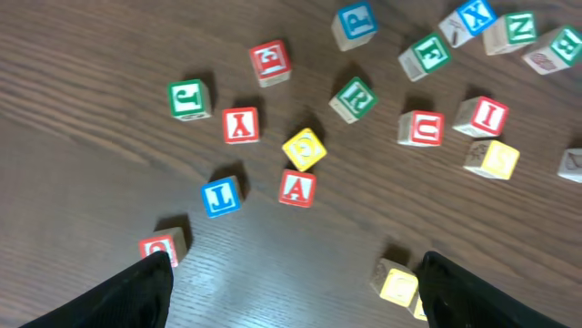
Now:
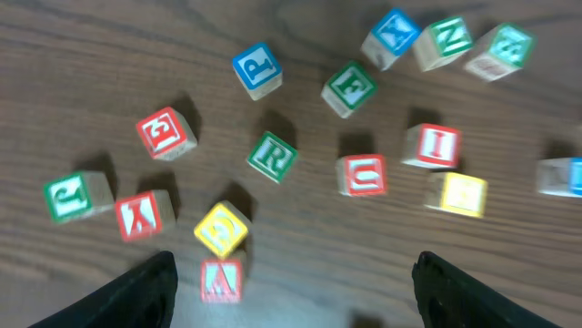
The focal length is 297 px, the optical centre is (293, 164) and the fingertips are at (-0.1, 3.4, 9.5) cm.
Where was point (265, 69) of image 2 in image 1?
[364, 25]
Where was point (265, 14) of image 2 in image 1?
out of view
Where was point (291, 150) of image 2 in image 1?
[372, 96]
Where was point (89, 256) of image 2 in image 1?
[184, 153]
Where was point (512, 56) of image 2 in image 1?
[567, 54]
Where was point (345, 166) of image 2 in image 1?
[412, 118]
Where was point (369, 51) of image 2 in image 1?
[446, 29]
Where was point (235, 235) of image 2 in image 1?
[316, 156]
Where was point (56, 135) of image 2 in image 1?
[173, 48]
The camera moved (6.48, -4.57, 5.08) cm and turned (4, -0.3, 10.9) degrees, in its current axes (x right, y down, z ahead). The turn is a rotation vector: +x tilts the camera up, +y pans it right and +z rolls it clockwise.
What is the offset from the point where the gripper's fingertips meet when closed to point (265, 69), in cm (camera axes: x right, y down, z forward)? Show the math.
Match in image 1: (364, 25)
Lens distortion: small
With the camera's turn undone = (364, 25) rotated by (-4, 0.3, -10.9) degrees = (339, 39)
Shift in x = 339 − 265 = 74 px
Pixels from centre = 339 − 293 = 46 px
Depth = (focal length × move right − pixels from centre × move ahead) / shift = (297 × 6.48 − 46 × 5.08) / 74 = (1924.56 − 233.68) / 74 = 1690.88 / 74 = 22.8 cm
Right of the camera = (x − centre x) × depth / focal length = (265 − 293) × 22.8 / 297 = -2.1 cm
Down from the camera = (y − centre y) × depth / focal length = (69 − 164) × 22.8 / 297 = -7.3 cm
From the fingertips = (right, down, depth) − fingertips = (-2.1, -7.3, 22.8) − (-0.1, 3.4, 9.5) = (-2.0, -10.7, 13.3) cm
Is that point where the fingertips would close? no
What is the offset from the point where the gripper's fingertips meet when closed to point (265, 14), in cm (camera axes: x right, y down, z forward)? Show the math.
Match in image 1: out of view, so can't triangulate
Estimated depth ≈ 26.1 cm
Right of the camera = (x − centre x) × depth / focal length = (265 − 293) × 26.1 / 297 = -2.5 cm
Down from the camera = (y − centre y) × depth / focal length = (14 − 164) × 26.1 / 297 = -13.2 cm
From the fingertips = (right, down, depth) − fingertips = (-2.5, -13.2, 26.1) − (-0.1, 3.4, 9.5) = (-2.4, -16.6, 16.6) cm
Is that point where the fingertips would close? no
